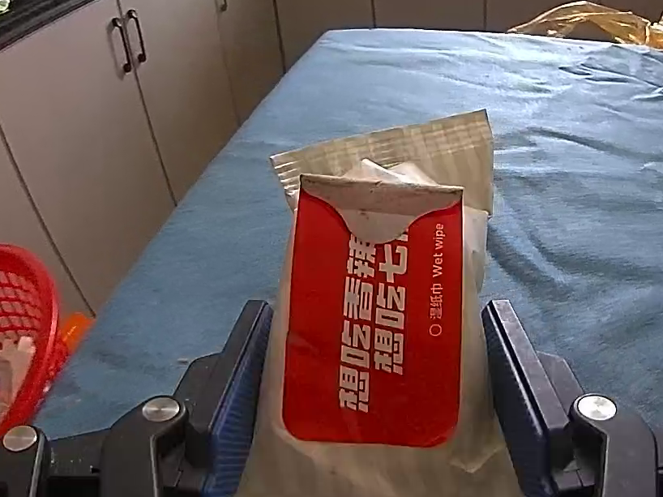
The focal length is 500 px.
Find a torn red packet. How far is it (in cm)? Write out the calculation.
Position in the image: (374, 307)
Edges: (289, 307), (462, 318)
Span in pixels = √((462 - 289)² + (318 - 307)²) = 173 px
Real span ≈ 3.8 cm
Distance from the camera = focal length × real span / span in pixels = 500 × 3.8 / 173 = 11.0 cm
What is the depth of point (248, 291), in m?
0.225
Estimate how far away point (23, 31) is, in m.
0.688
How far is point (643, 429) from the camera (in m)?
0.067
